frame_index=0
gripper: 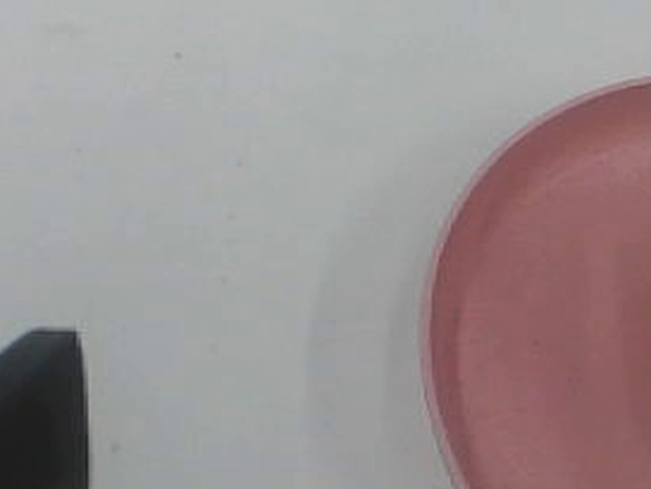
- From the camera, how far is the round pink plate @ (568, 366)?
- 378mm
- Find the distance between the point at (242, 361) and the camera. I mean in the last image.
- 389mm
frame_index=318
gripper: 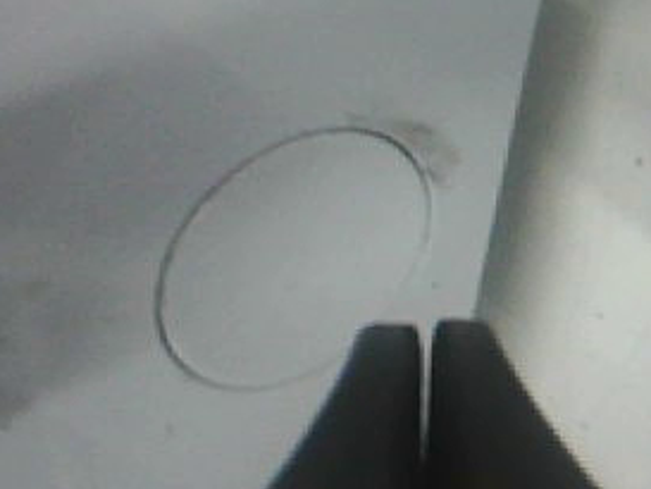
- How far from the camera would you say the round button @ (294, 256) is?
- 136mm
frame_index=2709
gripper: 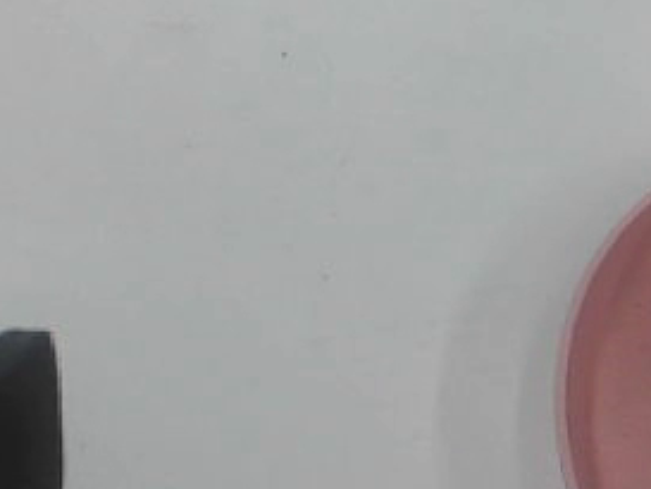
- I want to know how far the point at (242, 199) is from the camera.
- 429mm
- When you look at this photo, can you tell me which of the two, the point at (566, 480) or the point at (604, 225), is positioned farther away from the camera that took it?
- The point at (604, 225)
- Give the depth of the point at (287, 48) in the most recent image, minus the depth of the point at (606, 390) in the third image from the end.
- 93mm
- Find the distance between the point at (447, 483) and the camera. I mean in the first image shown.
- 363mm
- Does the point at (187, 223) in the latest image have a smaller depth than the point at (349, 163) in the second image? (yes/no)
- No
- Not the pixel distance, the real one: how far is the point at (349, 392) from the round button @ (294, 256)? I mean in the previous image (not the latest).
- 36mm
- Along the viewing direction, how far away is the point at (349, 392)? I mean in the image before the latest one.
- 103mm
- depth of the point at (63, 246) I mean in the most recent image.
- 428mm
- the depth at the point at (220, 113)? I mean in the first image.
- 446mm
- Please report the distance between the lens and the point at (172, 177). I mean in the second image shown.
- 122mm
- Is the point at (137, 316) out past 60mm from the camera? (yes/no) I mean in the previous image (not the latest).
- Yes
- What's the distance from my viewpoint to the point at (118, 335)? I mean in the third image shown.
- 406mm
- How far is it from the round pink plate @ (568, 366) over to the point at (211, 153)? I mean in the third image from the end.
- 150mm
